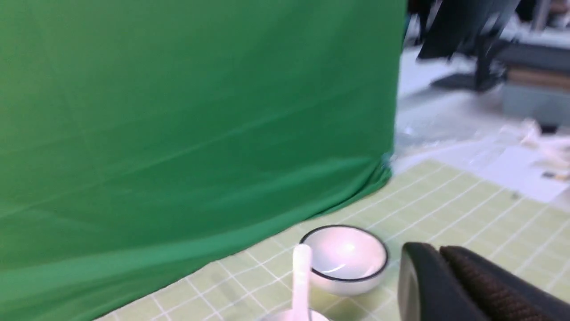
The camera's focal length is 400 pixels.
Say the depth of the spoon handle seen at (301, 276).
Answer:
About 0.366 m.
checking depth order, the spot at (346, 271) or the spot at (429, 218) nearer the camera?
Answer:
The spot at (346, 271).
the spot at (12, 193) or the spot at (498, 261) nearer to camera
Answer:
The spot at (12, 193).
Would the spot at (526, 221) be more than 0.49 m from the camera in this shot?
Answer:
Yes.
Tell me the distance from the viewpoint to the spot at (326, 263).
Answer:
About 0.523 m.
